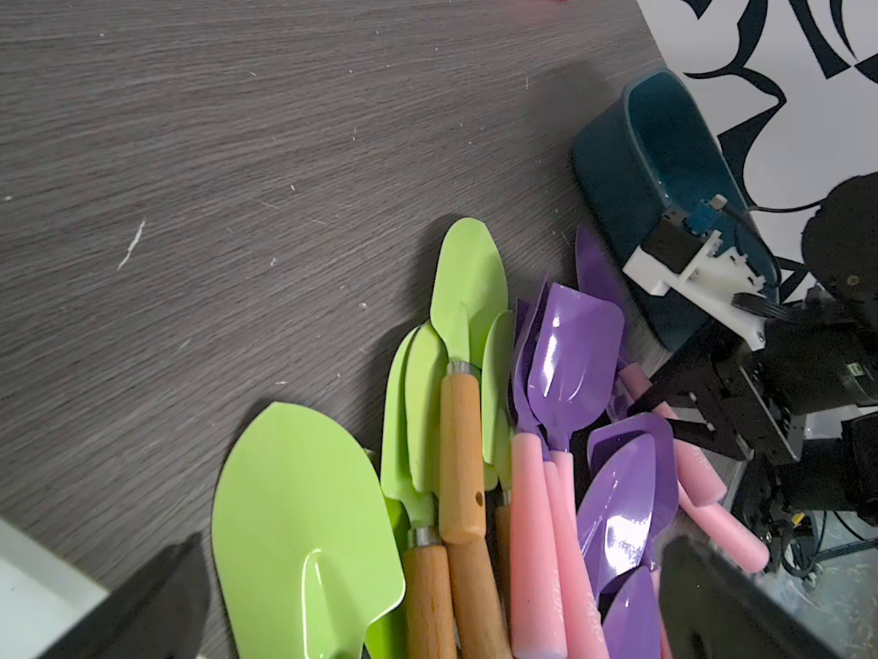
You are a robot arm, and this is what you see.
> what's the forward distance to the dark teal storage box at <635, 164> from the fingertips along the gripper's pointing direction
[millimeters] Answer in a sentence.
Measured along the approach axis, the fingertips are short of the dark teal storage box at <635, 164> by 324 mm.
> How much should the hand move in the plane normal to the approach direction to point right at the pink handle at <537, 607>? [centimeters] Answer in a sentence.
Aligning the claw with the pink handle at <537, 607> in gripper coordinates takes 5.2 cm right and 13.3 cm down.
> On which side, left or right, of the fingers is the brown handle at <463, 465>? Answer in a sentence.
To grasp the brown handle at <463, 465>, the jaws have to slide right.
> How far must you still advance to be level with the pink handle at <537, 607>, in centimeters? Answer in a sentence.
Along where the gripper points, the separation between its tips and the pink handle at <537, 607> is 7.9 cm.
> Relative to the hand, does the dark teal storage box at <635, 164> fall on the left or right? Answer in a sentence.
With the gripper as reference, the dark teal storage box at <635, 164> sits to the right.
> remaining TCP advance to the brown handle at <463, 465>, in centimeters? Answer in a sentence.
The remaining forward travel before the fingers are even with the brown handle at <463, 465> is 11.6 cm.
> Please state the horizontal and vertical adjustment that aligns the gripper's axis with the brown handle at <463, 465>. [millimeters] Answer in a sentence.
To line the gripper up with the brown handle at <463, 465> in its own frame, it should move 19 mm right and 89 mm down.
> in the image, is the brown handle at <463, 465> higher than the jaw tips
Yes.
